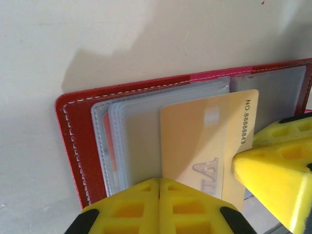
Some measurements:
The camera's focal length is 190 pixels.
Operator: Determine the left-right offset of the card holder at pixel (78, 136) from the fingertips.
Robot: Left by 3 centimetres
